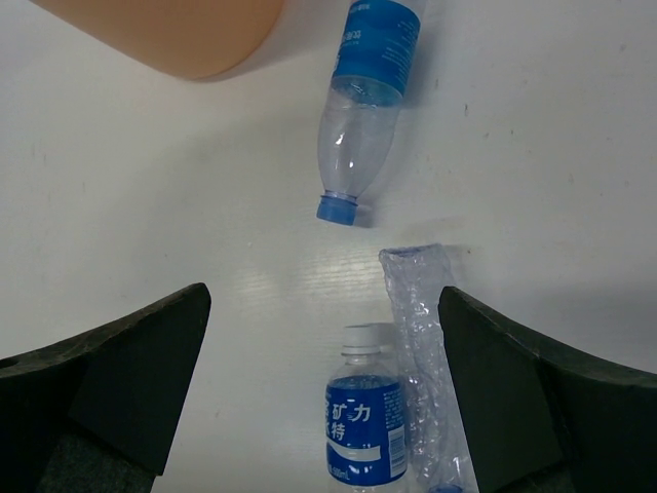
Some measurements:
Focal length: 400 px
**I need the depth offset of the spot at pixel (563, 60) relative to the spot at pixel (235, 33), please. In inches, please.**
-2.5

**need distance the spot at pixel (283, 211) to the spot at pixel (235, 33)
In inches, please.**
6.8

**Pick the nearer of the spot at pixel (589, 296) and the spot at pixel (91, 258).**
spot at pixel (589, 296)

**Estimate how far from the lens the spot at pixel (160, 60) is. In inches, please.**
15.5

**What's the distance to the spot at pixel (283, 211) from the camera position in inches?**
15.4

